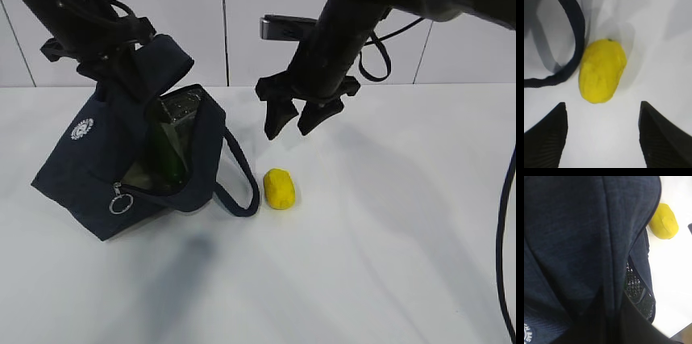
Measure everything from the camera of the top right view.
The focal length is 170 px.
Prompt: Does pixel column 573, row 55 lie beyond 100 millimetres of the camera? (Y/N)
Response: Y

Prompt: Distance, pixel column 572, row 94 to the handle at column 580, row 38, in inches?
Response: 3.2 inches

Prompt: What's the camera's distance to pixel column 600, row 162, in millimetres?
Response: 262 millimetres

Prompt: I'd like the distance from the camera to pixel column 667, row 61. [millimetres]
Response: 211 millimetres

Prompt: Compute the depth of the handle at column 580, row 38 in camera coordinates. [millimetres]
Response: 230 millimetres

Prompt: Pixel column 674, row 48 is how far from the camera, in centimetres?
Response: 20.7 centimetres

